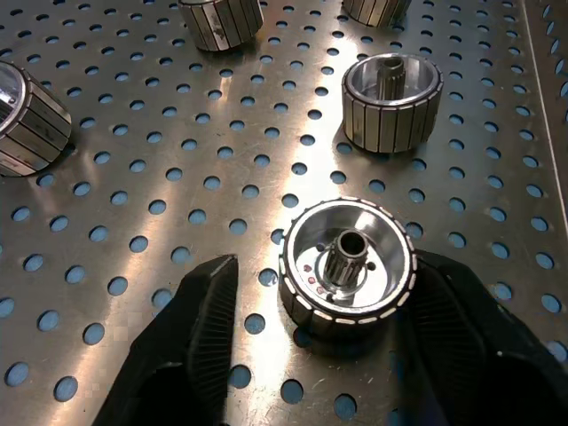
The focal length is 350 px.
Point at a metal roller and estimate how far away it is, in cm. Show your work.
Location: (219, 24)
Edge pixels: (187, 25), (261, 25)
Size in the image = 261 - 187 = 74 px
True size ≈ 3.3 cm
Distance from the camera = focal length × true size / size in the image = 350 × 3.3 / 74 = 15.6 cm
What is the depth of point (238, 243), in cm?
11.5
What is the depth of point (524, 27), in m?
0.171
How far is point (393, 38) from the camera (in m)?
0.165
